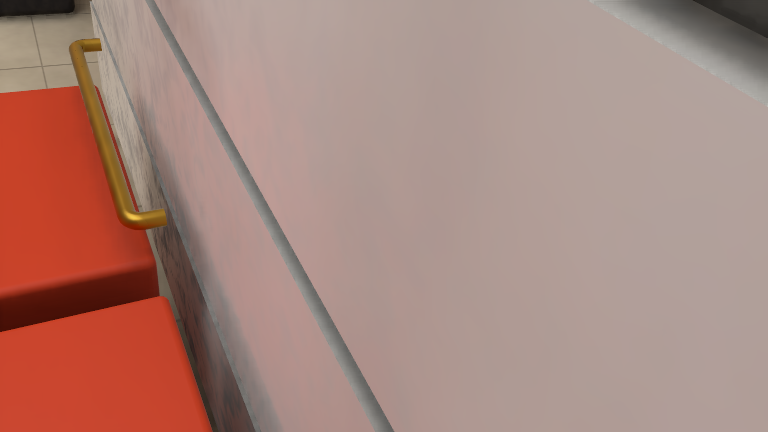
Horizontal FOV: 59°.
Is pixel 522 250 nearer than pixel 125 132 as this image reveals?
Yes

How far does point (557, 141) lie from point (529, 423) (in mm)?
89

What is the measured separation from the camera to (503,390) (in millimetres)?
213

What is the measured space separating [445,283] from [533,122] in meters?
0.08

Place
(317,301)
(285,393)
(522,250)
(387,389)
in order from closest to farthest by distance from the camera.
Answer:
1. (522,250)
2. (387,389)
3. (317,301)
4. (285,393)

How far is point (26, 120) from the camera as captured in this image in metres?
0.78

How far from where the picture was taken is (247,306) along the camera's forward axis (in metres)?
0.52

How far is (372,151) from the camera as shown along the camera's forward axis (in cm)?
26.8

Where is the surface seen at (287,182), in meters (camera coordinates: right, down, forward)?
(-0.054, -0.019, 0.375)

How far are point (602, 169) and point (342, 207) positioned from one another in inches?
6.54

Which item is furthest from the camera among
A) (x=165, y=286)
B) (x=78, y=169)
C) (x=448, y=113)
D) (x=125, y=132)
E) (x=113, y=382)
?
(x=165, y=286)

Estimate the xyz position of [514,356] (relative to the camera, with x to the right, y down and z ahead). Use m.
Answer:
(0.040, 0.043, 0.204)

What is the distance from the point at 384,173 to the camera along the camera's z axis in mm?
262

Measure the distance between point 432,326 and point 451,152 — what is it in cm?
7.0

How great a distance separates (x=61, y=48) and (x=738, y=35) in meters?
2.00

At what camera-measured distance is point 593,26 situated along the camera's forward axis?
0.15 meters

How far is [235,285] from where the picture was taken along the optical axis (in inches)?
21.64

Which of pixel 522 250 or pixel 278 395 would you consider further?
pixel 278 395

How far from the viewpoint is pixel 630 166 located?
0.490ft

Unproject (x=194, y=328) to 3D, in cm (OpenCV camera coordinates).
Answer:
(-22.7, 13.5, 80.7)

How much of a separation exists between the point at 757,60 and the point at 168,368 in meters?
0.49

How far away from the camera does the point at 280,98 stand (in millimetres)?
359

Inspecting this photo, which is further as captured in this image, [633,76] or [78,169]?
[78,169]
